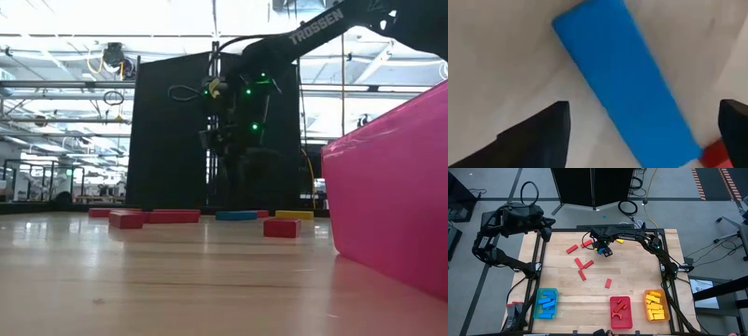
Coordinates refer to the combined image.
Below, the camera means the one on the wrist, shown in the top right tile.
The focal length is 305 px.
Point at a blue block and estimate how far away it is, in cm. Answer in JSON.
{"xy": [626, 83], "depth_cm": 12.8}
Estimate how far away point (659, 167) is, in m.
0.143
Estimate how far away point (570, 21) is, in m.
0.117
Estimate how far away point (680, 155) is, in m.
0.143
